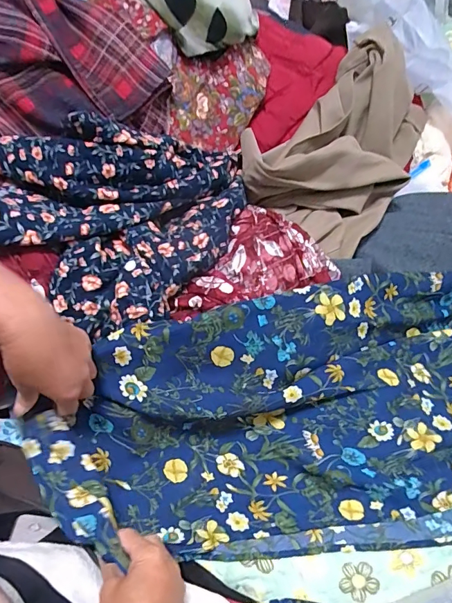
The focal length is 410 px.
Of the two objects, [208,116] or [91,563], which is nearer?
[91,563]

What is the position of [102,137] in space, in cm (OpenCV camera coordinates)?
(-14.6, -19.0, 48.7)

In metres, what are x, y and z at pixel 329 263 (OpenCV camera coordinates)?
(0.138, -0.049, 0.560)

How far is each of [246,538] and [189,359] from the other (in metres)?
0.230

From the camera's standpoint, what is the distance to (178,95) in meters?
0.605

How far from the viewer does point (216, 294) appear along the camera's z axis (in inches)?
19.39

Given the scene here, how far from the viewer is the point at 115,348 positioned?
423 millimetres

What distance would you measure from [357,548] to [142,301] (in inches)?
15.27

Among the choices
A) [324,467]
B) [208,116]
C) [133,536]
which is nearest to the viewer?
[133,536]

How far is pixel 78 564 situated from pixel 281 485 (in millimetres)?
252

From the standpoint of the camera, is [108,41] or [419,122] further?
[419,122]

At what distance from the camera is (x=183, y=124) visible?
0.617 meters

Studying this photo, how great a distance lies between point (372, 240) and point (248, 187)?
0.204 meters

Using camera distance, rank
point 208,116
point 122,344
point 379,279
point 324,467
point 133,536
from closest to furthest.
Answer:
point 133,536 → point 122,344 → point 324,467 → point 379,279 → point 208,116

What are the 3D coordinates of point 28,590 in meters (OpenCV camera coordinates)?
(-0.167, 0.245, 0.321)

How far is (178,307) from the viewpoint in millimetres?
488

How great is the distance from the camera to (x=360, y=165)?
1.856 ft

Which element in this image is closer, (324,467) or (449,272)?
(324,467)

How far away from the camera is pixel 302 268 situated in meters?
0.539

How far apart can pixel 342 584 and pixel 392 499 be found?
0.384 feet

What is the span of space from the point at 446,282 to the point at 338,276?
0.596ft

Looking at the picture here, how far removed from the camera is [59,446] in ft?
1.281

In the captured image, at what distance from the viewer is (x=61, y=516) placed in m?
0.361
